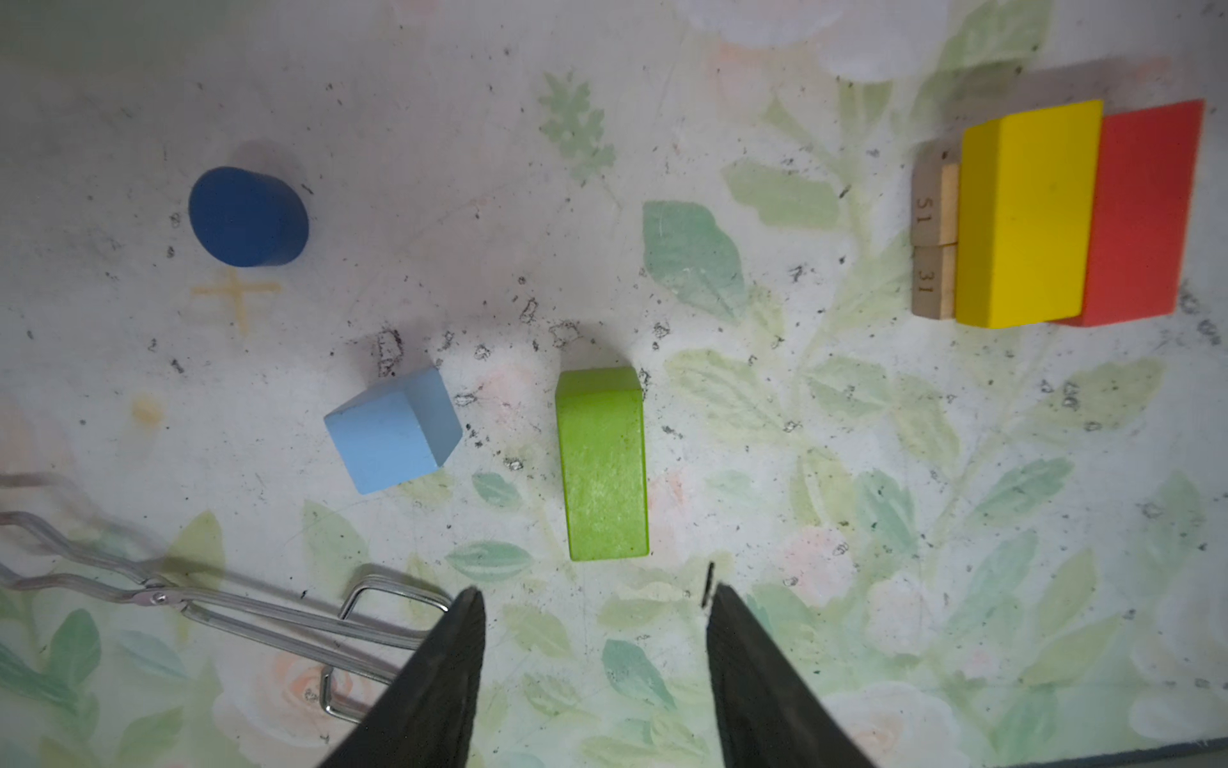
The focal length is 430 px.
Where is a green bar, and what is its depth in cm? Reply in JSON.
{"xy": [598, 398], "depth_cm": 14.4}
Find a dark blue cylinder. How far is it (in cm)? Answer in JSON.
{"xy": [245, 209], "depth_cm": 14.4}
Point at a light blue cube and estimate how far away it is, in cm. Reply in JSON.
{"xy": [394, 430], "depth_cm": 14.5}
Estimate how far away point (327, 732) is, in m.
0.211
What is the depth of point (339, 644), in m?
0.198
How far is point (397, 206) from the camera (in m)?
0.158
